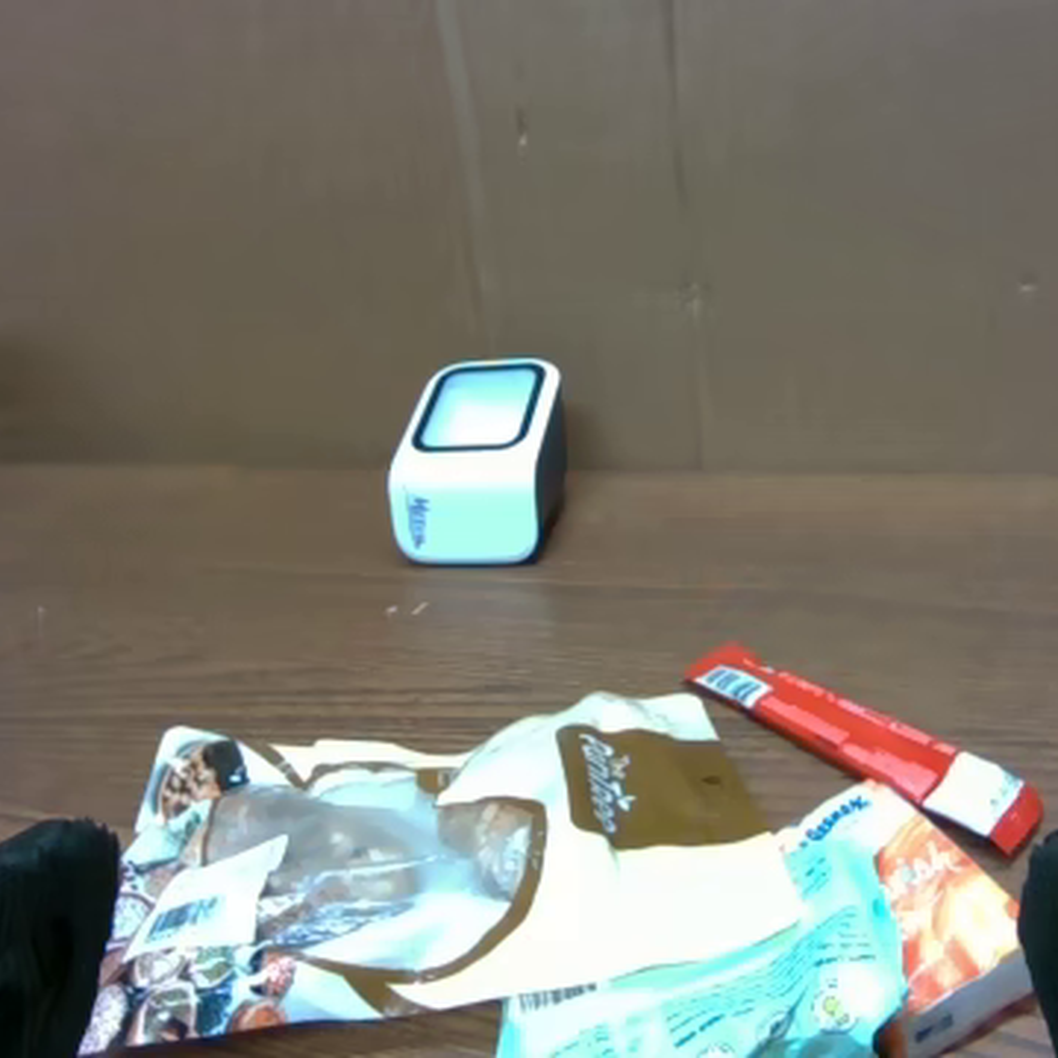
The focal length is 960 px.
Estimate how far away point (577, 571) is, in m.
0.551
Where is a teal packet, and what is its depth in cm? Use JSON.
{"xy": [797, 997], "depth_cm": 24.0}
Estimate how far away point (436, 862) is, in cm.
31.5
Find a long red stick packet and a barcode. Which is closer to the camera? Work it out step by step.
Long red stick packet: pixel (941, 777), depth ≈ 34.3 cm
Barcode: pixel (727, 680), depth ≈ 42.2 cm
Comparison: 34.3 < 42.2
Closer to the camera: long red stick packet
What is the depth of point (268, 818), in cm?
34.2
